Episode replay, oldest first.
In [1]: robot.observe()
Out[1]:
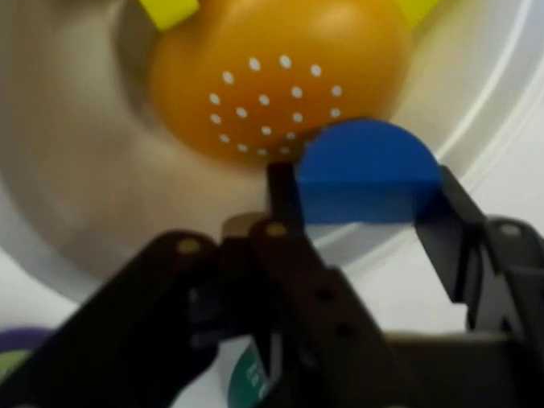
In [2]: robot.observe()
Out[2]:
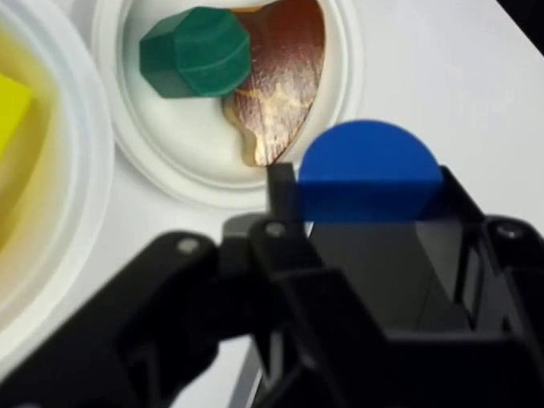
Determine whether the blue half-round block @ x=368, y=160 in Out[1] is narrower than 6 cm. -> Yes.
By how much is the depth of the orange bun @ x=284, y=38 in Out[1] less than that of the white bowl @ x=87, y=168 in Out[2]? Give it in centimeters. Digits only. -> 7.3
